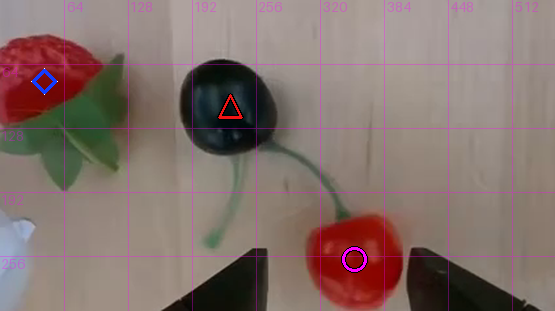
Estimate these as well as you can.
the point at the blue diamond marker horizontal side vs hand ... Left.
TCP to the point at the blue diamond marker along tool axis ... 11 millimetres.
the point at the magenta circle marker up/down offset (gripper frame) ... 6 millimetres up.
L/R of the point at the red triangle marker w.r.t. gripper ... Left.
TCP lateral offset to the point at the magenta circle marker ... 2 millimetres to the right.
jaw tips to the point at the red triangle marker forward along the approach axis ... 7 millimetres.
